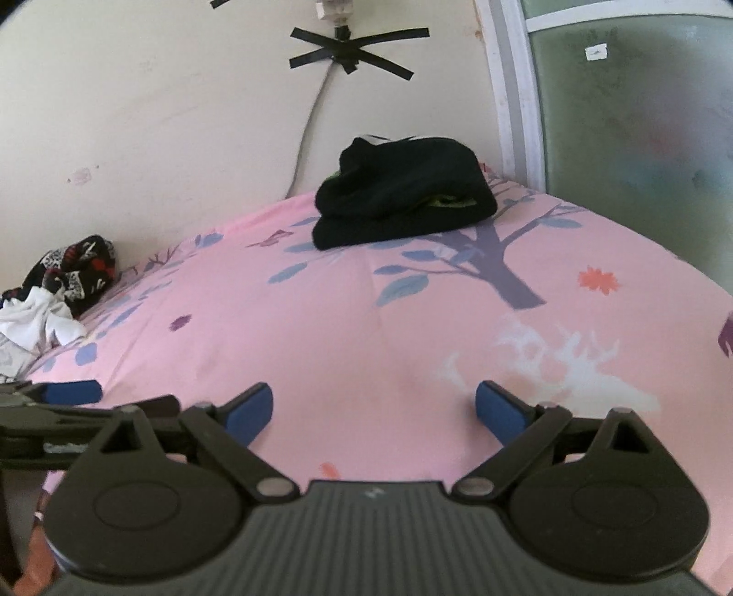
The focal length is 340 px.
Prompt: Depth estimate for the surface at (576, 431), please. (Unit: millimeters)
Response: 76 millimeters

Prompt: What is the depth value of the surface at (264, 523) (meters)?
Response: 0.045 meters

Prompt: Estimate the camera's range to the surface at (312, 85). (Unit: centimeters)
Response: 44.4 centimeters

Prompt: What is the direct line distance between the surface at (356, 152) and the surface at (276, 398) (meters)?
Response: 0.317 meters

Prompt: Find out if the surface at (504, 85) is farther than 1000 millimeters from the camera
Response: no

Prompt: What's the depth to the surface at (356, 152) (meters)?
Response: 0.385 meters

